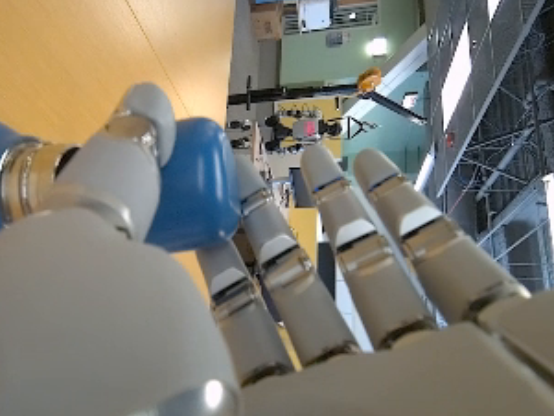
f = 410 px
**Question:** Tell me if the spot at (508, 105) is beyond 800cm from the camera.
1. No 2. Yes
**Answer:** 1. No

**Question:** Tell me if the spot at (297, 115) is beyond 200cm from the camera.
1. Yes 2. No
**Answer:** 1. Yes

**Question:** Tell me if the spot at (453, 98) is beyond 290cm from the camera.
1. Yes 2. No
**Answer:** 1. Yes

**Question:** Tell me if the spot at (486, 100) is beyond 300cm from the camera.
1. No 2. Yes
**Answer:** 2. Yes

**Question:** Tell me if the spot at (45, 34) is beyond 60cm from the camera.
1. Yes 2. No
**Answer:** 2. No

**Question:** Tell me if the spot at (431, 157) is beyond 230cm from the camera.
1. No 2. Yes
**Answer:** 2. Yes

